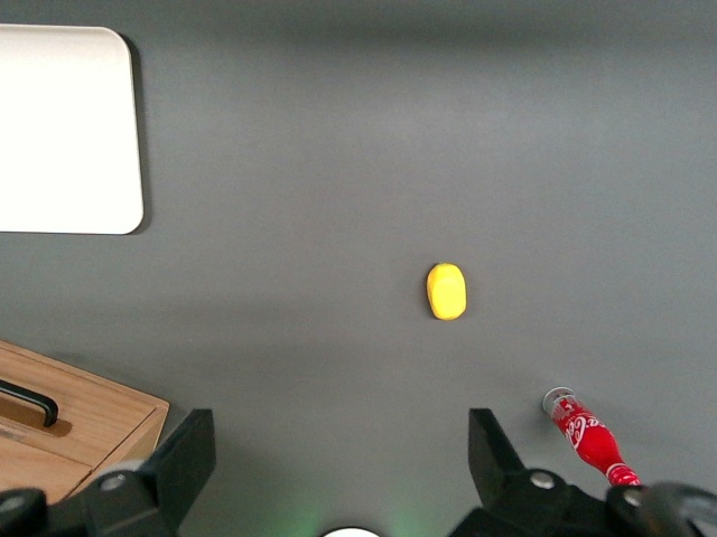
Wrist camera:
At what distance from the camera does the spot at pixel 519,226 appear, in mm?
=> It's about 604 millimetres away.
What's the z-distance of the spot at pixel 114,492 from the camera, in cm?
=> The camera is 9.2 centimetres from the spot at pixel 114,492.
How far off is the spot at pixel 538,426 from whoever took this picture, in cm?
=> The depth is 66.9 centimetres.
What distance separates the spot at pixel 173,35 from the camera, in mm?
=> Approximately 553 millimetres.
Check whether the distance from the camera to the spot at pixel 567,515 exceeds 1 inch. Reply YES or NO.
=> YES.
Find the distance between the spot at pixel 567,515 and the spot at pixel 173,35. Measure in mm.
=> Best guess: 652 millimetres.
